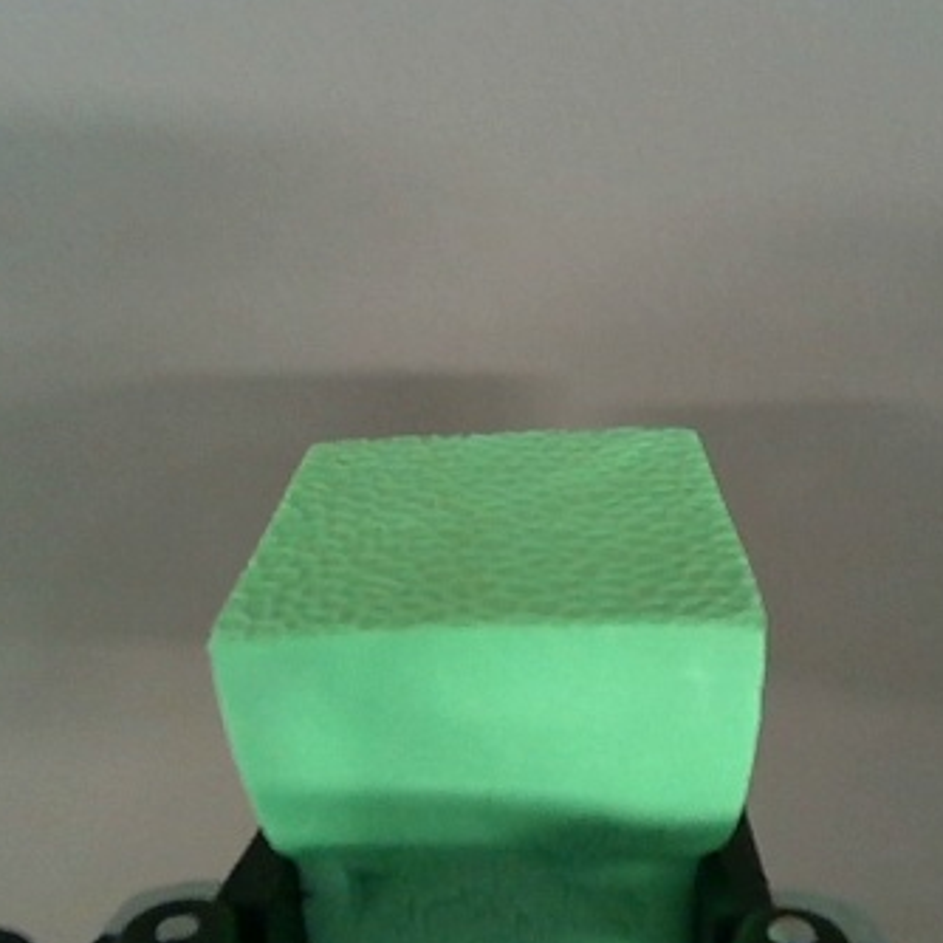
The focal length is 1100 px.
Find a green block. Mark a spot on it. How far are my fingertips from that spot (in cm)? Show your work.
Where the fingertips would meet: at (513, 869), depth ≈ 16.4 cm
Green block: at (489, 642), depth ≈ 11.8 cm
Forward = object depth - fingertip depth = 11.8 - 16.4 = -4.6 cm
Right of the fingertips ≈ 0.0 cm
Down from the fingertips ≈ -4.2 cm
Straight-line distance = √(forward² + right² + down²) = √((-4.6)² + 0.0² + (-4.2)²) = 6.2 cm
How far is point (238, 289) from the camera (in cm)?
23.4
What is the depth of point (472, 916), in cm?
13.1
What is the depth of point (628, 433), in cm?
16.9
